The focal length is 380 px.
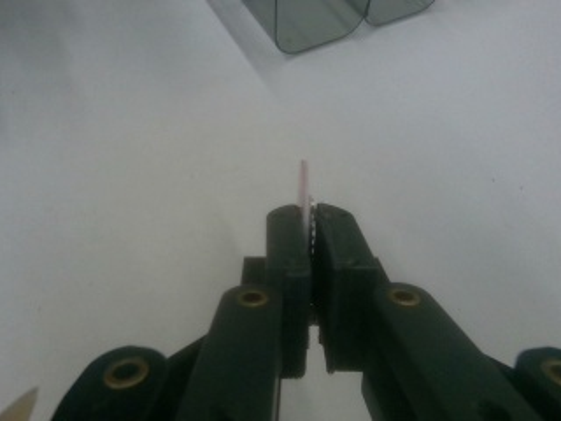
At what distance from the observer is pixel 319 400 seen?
14.0cm

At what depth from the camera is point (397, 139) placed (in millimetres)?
199

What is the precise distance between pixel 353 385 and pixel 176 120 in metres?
0.152

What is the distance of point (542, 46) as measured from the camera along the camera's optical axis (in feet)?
0.786

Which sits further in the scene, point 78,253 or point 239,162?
point 239,162

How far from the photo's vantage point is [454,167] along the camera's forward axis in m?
0.192

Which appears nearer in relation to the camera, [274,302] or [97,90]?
[274,302]

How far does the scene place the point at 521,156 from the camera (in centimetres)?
19.7

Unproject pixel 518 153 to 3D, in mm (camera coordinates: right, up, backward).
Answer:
(122, 29, -198)

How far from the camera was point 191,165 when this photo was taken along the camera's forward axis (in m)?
0.187

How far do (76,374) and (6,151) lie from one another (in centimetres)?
11.9

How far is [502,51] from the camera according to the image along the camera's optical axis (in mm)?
236

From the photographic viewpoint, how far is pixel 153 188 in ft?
0.590

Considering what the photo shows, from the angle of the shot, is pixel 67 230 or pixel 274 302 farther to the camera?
pixel 67 230

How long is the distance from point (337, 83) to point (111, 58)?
0.439 feet

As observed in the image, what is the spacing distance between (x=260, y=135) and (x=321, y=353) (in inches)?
4.32

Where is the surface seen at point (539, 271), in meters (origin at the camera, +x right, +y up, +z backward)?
(0.113, -0.026, -0.167)

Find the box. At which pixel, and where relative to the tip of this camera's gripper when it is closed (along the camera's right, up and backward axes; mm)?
(314, 21), offset (13, 113, -101)
